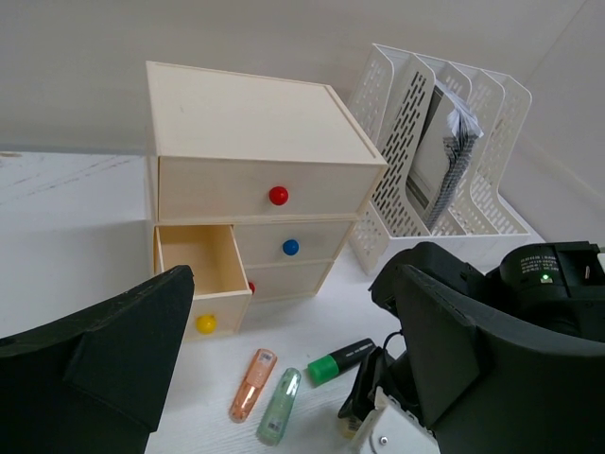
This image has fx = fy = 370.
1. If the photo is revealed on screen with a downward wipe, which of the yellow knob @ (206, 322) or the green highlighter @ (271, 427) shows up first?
The yellow knob.
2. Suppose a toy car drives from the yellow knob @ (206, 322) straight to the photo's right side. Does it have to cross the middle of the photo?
Yes.
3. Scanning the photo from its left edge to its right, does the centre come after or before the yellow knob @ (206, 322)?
After.
